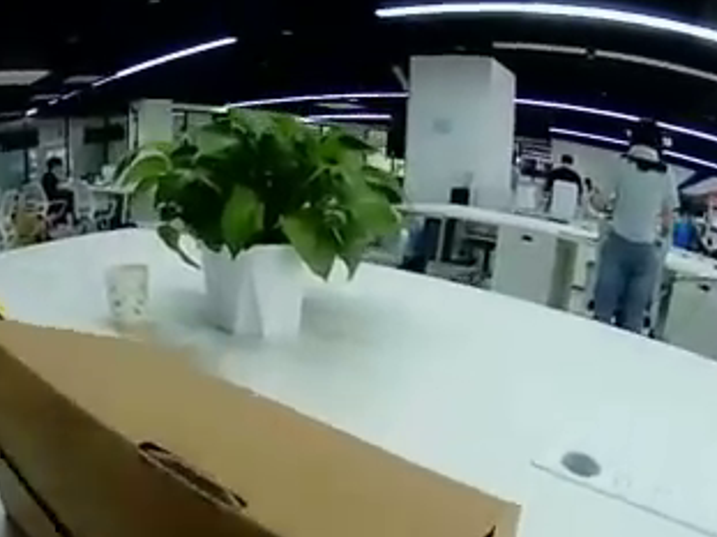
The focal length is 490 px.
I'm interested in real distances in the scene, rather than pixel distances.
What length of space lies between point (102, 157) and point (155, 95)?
3.723ft

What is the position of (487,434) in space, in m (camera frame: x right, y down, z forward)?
(0.129, 0.155, 0.441)

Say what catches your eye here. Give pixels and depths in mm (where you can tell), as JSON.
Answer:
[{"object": "small white cup", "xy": [127, 296], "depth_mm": 645}, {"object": "round cable port", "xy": [579, 462]}, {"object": "potted plant", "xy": [263, 194], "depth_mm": 584}]

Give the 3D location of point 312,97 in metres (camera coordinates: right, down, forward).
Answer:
(-0.535, -2.287, 6.180)

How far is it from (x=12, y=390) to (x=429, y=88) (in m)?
5.816

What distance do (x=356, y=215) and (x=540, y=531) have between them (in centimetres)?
42.9

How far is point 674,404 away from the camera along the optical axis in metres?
0.545

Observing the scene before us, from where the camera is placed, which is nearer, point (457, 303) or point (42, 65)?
point (457, 303)

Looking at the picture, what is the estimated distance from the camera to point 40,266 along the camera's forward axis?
1.043 m

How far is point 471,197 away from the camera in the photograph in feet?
17.444

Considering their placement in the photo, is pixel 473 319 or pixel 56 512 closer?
pixel 56 512

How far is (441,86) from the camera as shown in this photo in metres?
5.389

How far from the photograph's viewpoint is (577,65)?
5.102 meters

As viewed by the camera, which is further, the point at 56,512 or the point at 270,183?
the point at 270,183

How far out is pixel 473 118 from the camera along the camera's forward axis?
529.5 cm

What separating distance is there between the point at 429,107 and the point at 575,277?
293.0 centimetres

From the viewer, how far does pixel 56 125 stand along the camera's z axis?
5.607 meters

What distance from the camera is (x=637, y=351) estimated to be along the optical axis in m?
0.752
